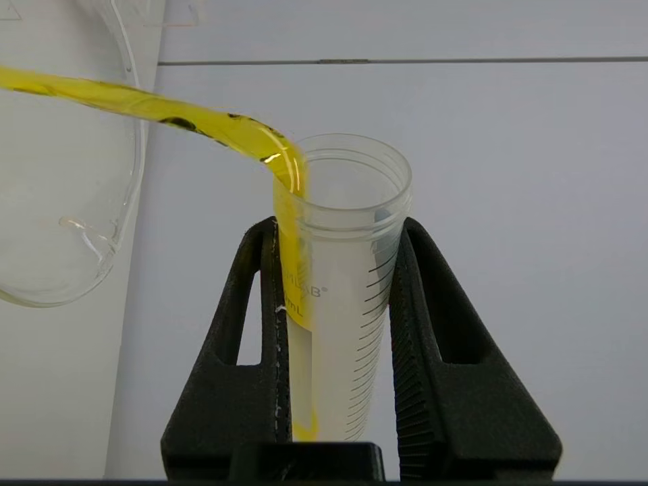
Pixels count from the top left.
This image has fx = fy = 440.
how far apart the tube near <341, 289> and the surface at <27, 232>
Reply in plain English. Around 18.1 centimeters.
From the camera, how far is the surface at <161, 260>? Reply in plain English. I'd estimate 36.2 centimeters.
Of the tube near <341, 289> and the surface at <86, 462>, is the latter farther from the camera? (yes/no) Yes
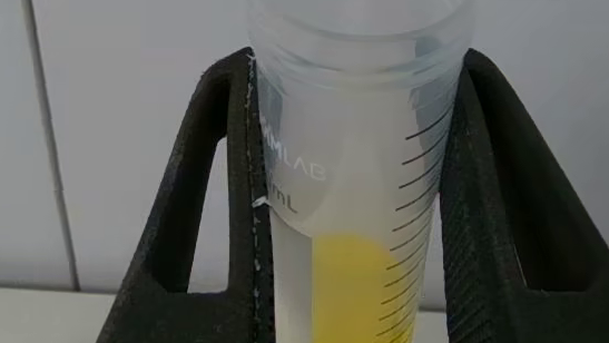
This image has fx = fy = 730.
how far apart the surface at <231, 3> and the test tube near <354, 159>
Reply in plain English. Around 22.8 centimeters.
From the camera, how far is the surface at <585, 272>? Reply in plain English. I'd estimate 8.7 centimeters.
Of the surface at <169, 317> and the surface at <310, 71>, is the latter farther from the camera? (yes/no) Yes
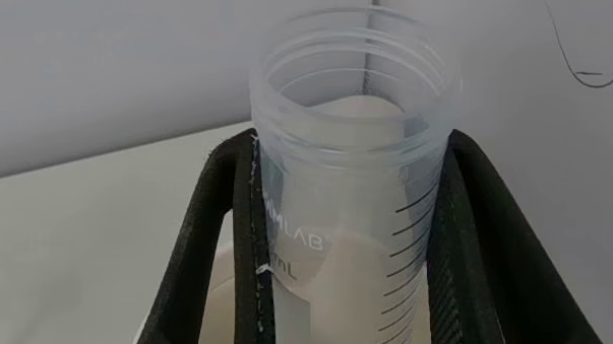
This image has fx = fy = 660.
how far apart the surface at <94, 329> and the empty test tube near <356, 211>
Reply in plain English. Around 17.1 centimeters.
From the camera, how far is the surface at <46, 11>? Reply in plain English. I'd estimate 26.3 centimeters.
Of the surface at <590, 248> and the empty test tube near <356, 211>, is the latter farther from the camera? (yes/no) No
